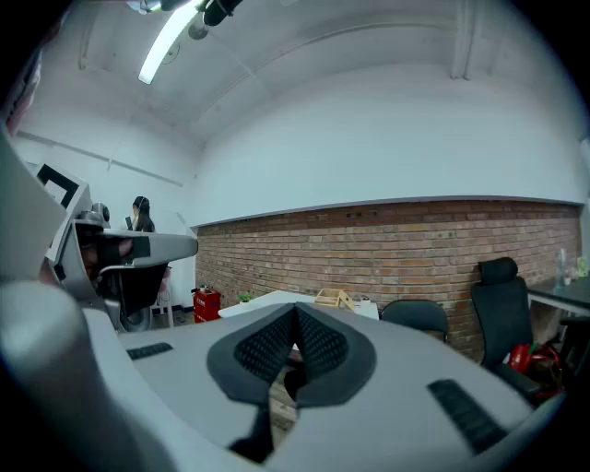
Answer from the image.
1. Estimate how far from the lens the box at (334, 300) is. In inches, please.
Around 28.3 in
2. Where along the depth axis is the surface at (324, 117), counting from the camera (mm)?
Around 1006 mm
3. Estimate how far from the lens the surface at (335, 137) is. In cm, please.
Around 93.8 cm
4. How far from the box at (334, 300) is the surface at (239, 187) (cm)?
Around 135.3 cm
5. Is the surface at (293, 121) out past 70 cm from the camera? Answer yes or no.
Yes
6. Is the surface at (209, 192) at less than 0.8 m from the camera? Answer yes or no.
No
